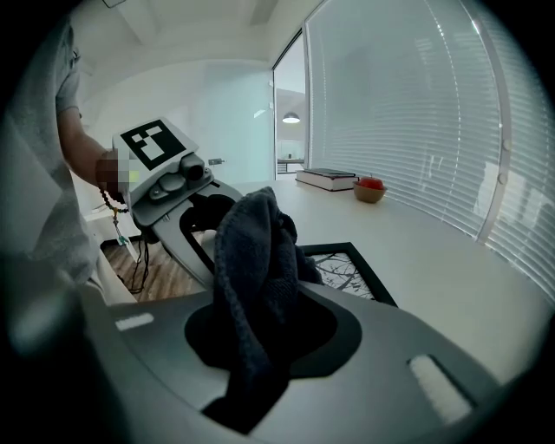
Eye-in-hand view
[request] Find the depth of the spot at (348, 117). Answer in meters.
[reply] About 0.579 m.
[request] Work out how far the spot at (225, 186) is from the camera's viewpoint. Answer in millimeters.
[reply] About 171 mm.
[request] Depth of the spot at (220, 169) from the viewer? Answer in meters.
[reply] About 1.613 m.
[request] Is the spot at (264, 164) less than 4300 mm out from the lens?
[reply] Yes.
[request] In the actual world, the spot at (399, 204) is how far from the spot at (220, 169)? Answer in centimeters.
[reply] About 184.0 cm.
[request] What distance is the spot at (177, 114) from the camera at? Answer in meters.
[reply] About 1.141 m.
